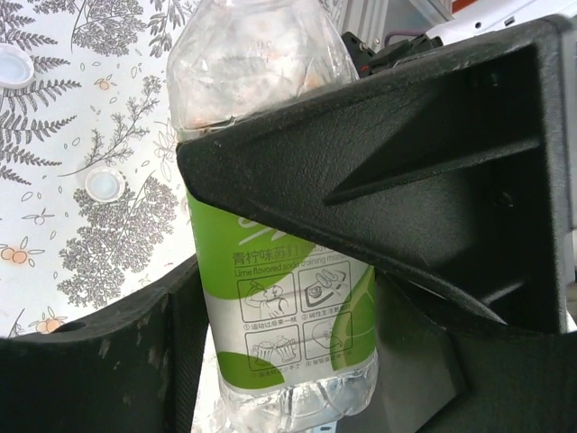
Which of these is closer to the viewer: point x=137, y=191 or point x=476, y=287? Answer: Going with point x=476, y=287.
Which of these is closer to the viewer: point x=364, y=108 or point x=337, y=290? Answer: Going with point x=364, y=108.
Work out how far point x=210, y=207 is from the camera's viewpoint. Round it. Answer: Approximately 9 cm.
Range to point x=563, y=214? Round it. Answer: 8 cm.
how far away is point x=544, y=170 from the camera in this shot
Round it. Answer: Its depth is about 8 cm.
